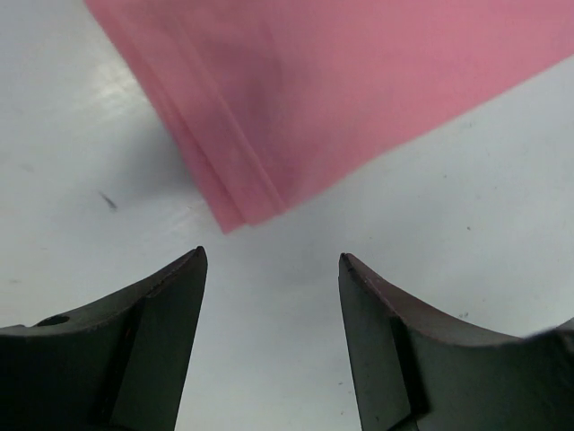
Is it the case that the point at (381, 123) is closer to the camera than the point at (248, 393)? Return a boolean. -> True
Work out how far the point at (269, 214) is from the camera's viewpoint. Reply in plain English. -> Around 0.213 m.
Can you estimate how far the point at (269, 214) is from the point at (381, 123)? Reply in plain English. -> Roughly 0.087 m in a straight line.
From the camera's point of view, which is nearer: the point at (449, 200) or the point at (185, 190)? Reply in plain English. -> The point at (185, 190) is the nearer one.
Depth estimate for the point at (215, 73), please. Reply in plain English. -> Looks like 0.178 m.
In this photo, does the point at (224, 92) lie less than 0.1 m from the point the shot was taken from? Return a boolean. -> False
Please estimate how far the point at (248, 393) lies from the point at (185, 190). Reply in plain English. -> approx 0.169 m
